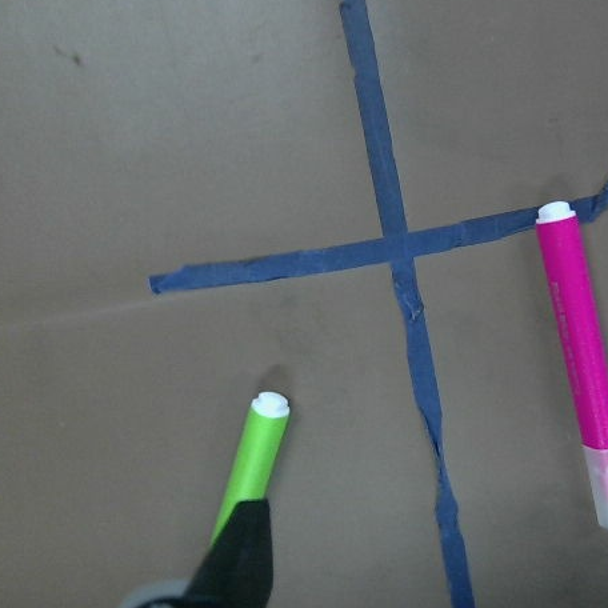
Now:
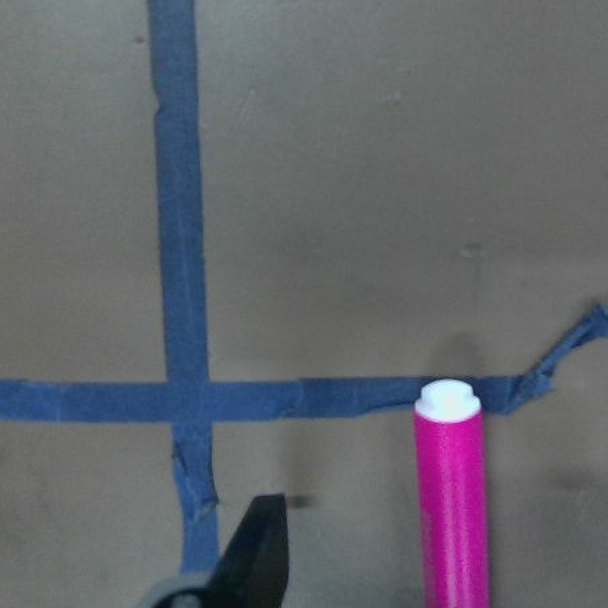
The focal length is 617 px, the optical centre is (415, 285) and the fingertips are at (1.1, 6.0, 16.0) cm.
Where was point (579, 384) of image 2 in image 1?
out of view
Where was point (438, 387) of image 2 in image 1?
[547, 206]
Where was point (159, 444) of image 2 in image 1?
[384, 276]
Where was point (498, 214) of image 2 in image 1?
[564, 97]
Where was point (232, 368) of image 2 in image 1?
[421, 222]
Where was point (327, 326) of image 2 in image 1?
[473, 186]
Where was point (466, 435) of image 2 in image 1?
[570, 229]
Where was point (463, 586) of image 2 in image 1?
[586, 334]
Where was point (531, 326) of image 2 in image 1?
[597, 162]
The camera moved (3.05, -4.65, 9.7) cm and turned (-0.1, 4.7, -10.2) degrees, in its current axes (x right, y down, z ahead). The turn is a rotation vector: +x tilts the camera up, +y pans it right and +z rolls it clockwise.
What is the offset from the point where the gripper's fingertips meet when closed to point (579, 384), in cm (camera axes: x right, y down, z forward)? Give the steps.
Match in image 1: out of view, so can't triangulate
Depth by eye ≈ 15.2 cm
Right of the camera = (x − centre x) × depth / focal length = (579 − 415) × 15.2 / 617 = 4.0 cm
Down from the camera = (y − centre y) × depth / focal length = (384 − 285) × 15.2 / 617 = 2.4 cm
Offset = (right, down, depth) − fingertips = (4.0, 2.4, 15.2) − (1.1, 6.0, 16.0) = (2.9, -3.6, -0.8) cm
Between the fingers? no
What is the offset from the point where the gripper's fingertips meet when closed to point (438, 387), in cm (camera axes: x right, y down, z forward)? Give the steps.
Match in image 1: (547, 206)
Lens distortion: small
Without the rotation = (547, 206) rotated by (0.1, -4.7, 10.2) degrees = (507, 226)
Disparity in y = 226 − 387 = -161 px
Pixels from centre = 226 − 285 = -59 px
Depth = (focal length × move down − pixels from centre × move ahead) / disparity = (617 × (-4.65) − (-59) × 9.7) / (-161) = (-2869.05 − (-572.3)) / (-161) = -2296.75 / (-161) = 14.3 cm
Right of the camera = (x − centre x) × depth / focal length = (438 − 415) × 14.3 / 617 = 0.5 cm
Down from the camera = (y − centre y) × depth / focal length = (387 − 285) × 14.3 / 617 = 2.4 cm
Offset = (right, down, depth) − fingertips = (0.5, 2.4, 14.3) − (1.1, 6.0, 16.0) = (-0.6, -3.6, -1.7) cm
Between the fingers? no
